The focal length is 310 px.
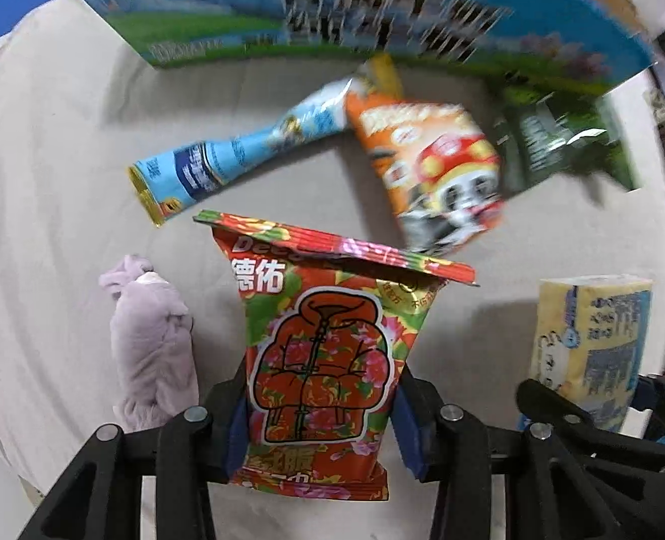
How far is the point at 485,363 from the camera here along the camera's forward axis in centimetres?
17.6

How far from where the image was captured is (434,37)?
13.0cm

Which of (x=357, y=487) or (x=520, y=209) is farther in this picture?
(x=520, y=209)

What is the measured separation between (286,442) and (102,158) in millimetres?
222

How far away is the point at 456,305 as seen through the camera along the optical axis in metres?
0.177

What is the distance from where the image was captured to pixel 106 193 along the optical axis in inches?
6.64

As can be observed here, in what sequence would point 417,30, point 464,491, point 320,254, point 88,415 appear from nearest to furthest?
point 464,491, point 320,254, point 417,30, point 88,415

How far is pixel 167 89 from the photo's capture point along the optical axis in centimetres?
17.0

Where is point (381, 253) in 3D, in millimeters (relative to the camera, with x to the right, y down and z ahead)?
(13, -4, 81)

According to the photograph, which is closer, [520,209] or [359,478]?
[359,478]

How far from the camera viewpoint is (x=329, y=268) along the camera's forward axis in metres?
0.083

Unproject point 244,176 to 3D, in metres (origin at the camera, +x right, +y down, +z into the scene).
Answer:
(-0.052, -0.056, 0.172)

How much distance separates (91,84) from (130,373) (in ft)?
0.800

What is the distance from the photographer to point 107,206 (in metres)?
0.169

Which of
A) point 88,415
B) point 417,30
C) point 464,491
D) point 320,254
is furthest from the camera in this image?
point 88,415

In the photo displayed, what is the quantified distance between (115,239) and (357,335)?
0.177 meters

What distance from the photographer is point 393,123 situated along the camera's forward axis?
14.2 centimetres

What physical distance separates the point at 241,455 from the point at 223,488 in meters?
0.146

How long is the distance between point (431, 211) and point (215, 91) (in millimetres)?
159

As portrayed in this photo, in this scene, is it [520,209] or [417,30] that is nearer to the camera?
[417,30]

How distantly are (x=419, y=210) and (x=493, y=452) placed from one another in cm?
10.7

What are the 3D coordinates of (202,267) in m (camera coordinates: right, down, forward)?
(-0.076, -0.002, 0.170)

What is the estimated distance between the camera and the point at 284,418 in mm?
88
